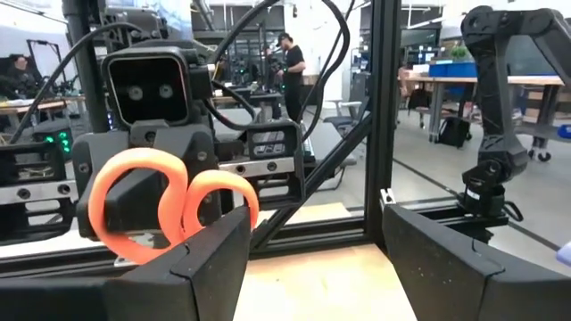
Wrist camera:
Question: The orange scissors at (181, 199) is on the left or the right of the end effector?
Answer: left

